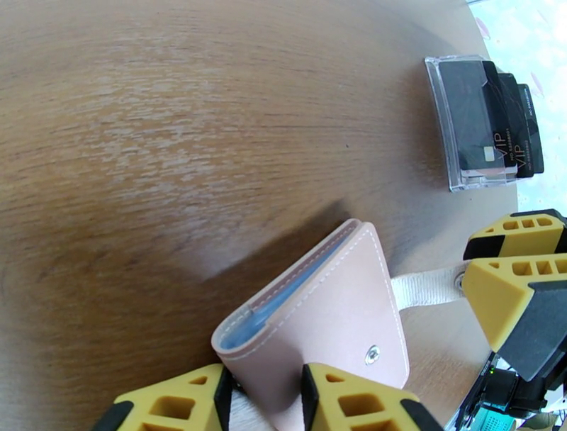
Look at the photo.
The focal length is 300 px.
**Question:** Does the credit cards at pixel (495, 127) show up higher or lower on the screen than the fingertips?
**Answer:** higher

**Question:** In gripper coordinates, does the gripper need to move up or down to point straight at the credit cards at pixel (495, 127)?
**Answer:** up

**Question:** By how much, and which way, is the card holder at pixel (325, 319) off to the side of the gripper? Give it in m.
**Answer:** right: 0.016 m

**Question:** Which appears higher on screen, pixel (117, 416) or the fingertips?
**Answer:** the fingertips

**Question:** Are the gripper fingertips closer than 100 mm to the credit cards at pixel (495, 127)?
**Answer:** no

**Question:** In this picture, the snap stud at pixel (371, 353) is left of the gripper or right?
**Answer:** right

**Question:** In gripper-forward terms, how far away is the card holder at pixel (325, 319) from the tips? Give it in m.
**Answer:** 0.012 m

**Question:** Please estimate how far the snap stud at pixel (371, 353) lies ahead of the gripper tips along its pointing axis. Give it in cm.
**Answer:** 1.6 cm

